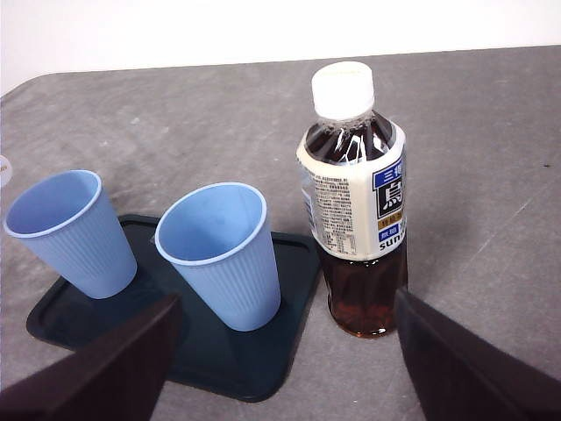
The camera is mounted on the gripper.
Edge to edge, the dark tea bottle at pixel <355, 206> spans 6 centimetres.
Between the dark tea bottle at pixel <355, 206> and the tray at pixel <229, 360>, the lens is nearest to the dark tea bottle.
